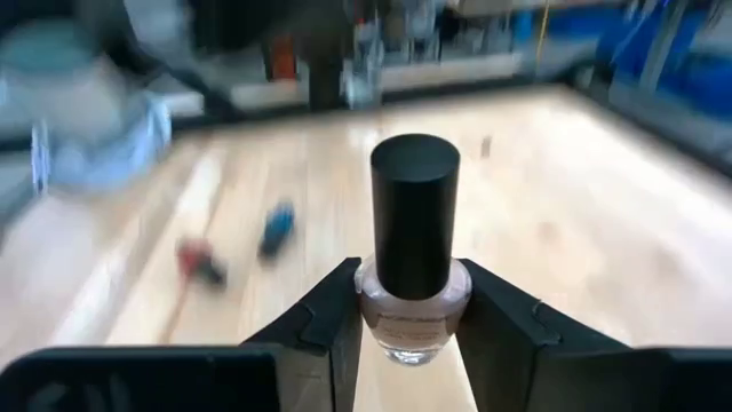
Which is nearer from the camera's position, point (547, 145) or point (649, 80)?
point (547, 145)

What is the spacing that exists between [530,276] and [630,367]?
25.3 cm

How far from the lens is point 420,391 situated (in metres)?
0.211

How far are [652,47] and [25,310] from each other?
129.33 inches

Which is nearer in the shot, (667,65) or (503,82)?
(503,82)

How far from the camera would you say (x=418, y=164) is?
0.069m

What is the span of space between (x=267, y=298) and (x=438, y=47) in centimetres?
206.3

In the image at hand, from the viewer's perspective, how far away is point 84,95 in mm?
383

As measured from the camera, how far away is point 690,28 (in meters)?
2.511

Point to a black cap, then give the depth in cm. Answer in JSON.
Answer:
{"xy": [414, 212], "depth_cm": 6.9}

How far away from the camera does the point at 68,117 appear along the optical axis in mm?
397

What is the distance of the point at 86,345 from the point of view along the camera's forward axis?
0.258 m

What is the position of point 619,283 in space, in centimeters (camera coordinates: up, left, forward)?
(-5.3, -17.9, 26.1)

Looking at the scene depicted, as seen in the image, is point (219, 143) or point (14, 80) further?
point (219, 143)

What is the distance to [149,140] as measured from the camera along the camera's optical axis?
465mm

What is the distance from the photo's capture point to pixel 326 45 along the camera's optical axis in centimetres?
51.9

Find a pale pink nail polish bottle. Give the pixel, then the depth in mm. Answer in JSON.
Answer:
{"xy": [413, 309], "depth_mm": 81}

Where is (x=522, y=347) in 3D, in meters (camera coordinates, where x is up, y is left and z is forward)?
(-0.024, -0.026, 0.063)

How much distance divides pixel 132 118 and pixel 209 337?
351mm
